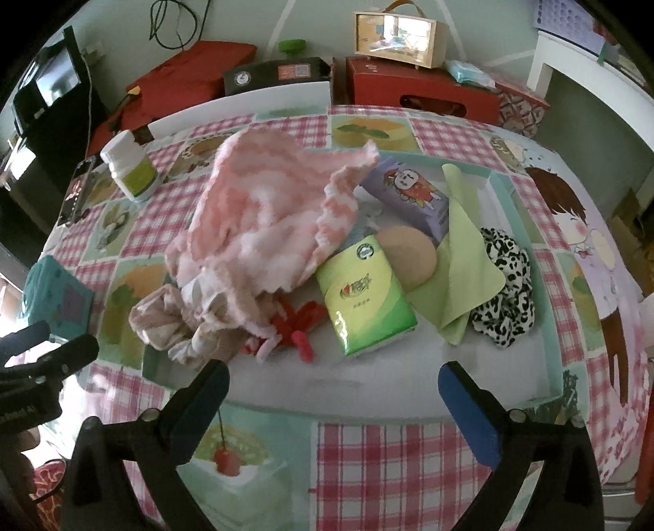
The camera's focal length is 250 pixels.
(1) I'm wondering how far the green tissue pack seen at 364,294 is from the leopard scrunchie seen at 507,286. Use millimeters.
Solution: 102 mm
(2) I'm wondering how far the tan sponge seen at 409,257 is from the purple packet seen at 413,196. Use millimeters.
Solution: 53 mm
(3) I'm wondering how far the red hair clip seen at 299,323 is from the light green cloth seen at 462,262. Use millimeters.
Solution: 118 mm
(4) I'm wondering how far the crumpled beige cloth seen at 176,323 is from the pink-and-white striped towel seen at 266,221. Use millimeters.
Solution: 93 mm
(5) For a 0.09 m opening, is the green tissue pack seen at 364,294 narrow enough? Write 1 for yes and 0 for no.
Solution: 1
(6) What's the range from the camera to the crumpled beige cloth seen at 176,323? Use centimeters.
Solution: 14.7 cm
